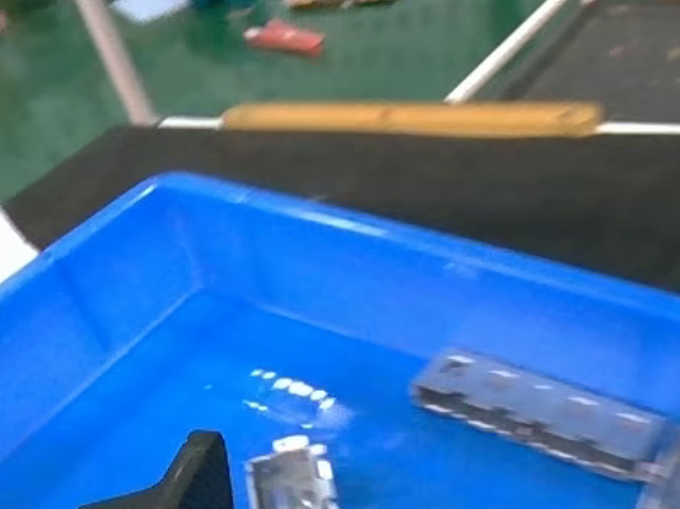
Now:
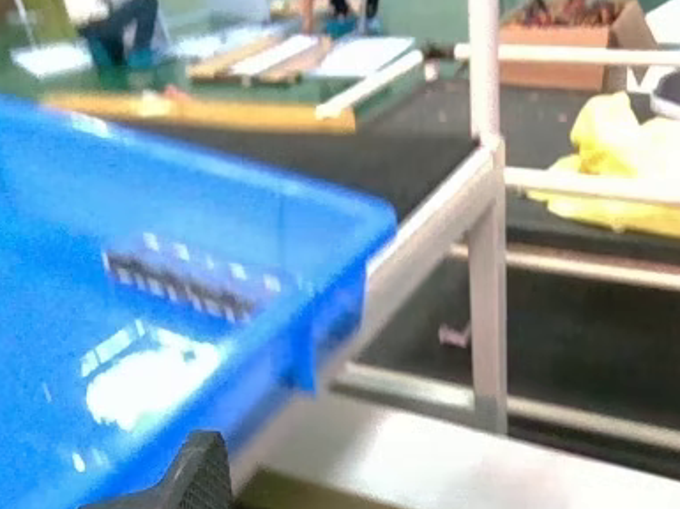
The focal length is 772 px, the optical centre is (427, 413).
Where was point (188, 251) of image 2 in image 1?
[510, 374]
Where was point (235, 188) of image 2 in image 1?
[583, 305]
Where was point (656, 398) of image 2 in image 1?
out of view
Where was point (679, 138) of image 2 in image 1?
out of view
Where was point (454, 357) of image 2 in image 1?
hidden
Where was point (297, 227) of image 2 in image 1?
[670, 353]
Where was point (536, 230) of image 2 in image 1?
out of view
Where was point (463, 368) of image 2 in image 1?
hidden
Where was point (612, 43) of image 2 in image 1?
out of view
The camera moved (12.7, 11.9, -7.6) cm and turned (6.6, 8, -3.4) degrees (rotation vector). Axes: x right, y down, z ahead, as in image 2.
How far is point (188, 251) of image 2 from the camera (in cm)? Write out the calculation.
Match in image 1: (510, 374)
Lens distortion: small
Without the rotation = (510, 374) rotated by (-6.6, -8, 3.4) degrees = (401, 465)
Shift in y = 465 - 251 = 214 px
Pixels from centre = 465 - 413 = 52 px
Depth = (focal length * move down - pixels from centre * move ahead) / shift = (772 * 11.9 - 52 * (-7.6)) / 214 = (9186.8 - (-395.2)) / 214 = 9582 / 214 = 44.8 cm
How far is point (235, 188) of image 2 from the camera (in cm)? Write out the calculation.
Match in image 1: (583, 305)
Lens distortion: small
Without the rotation = (583, 305) rotated by (-6.6, -8, 3.4) degrees = (476, 402)
Shift in x = 476 - 235 = 241 px
Pixels from centre = 476 - 427 = 49 px
Depth = (focal length * move right - pixels from centre * move ahead) / shift = (772 * 12.7 - 49 * (-7.6)) / 241 = (9804.4 - (-372.4)) / 241 = 10176.8 / 241 = 42.2 cm
